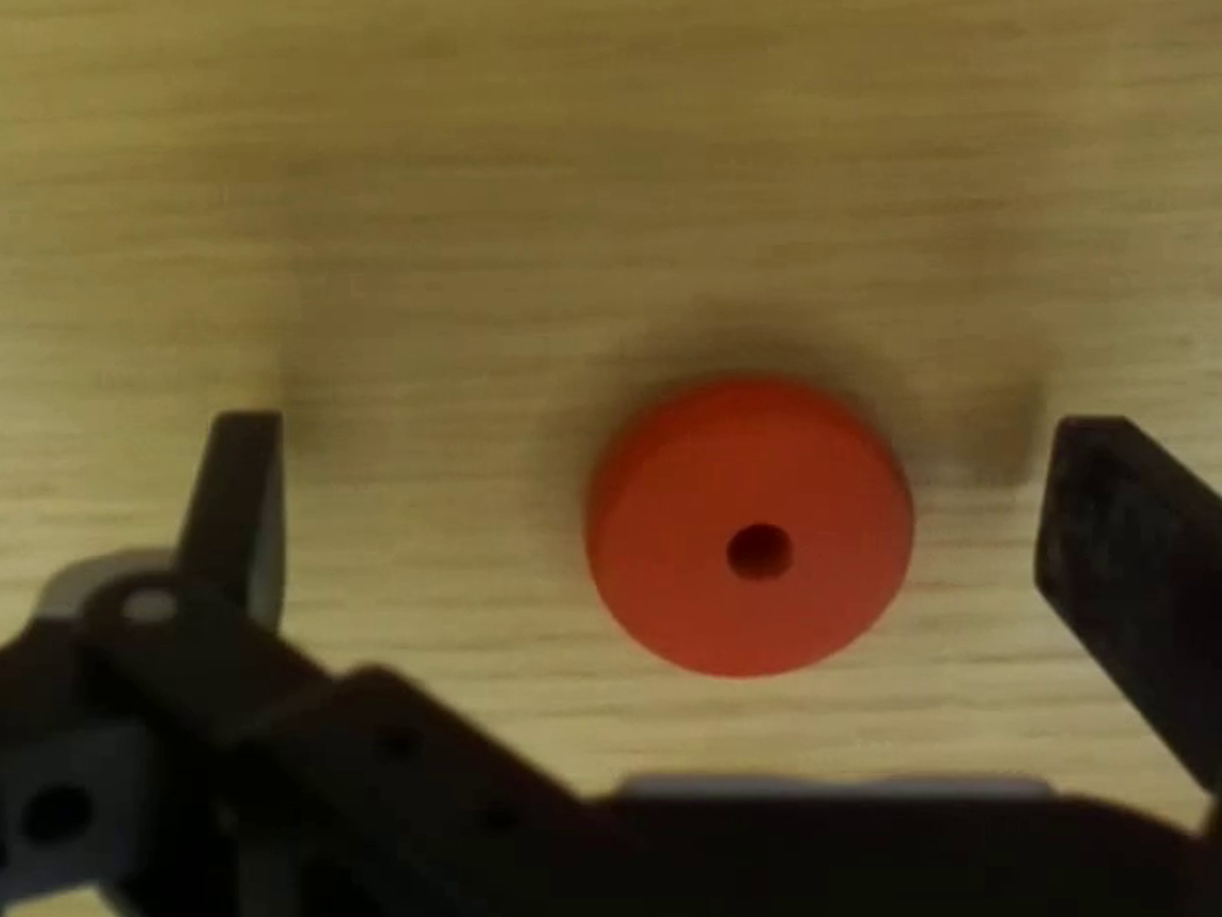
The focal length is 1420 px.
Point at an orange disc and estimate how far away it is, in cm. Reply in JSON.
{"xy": [752, 475], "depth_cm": 15.8}
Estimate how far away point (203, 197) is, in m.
0.157
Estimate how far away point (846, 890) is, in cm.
8.7
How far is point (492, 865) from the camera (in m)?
0.081
